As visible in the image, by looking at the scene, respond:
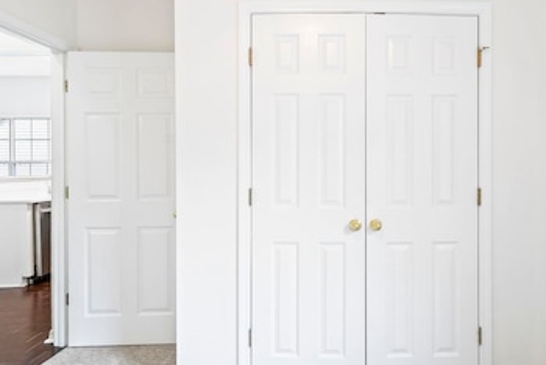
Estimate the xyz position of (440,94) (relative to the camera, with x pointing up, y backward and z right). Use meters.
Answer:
(0.47, -2.37, 0.89)

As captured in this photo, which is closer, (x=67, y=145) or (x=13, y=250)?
(x=67, y=145)

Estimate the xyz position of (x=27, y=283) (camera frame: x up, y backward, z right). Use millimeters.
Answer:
(-1026, -5240, -2483)

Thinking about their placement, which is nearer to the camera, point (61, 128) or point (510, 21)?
point (510, 21)

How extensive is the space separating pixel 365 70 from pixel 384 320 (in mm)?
1329

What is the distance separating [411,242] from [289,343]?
84 centimetres

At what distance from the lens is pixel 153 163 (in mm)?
3366

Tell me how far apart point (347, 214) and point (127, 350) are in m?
1.89

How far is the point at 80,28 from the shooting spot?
353cm

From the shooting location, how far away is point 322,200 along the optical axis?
2.47 meters

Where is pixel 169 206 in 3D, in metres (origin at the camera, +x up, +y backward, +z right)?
(-0.16, -3.37, -0.70)

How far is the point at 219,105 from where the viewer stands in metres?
2.50

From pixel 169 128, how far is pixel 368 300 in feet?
5.94

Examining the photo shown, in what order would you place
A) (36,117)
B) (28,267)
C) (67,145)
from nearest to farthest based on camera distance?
(67,145)
(28,267)
(36,117)

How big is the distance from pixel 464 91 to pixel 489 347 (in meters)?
1.37

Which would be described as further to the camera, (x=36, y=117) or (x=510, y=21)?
(x=36, y=117)

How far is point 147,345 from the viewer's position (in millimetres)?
3413

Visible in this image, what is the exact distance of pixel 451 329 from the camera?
2.42 metres

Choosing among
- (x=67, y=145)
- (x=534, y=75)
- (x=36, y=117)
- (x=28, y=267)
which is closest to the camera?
(x=534, y=75)

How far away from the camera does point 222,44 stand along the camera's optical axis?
8.14 feet

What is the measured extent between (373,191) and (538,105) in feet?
3.29

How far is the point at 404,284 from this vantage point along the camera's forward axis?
243 centimetres

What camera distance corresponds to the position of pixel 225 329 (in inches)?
100
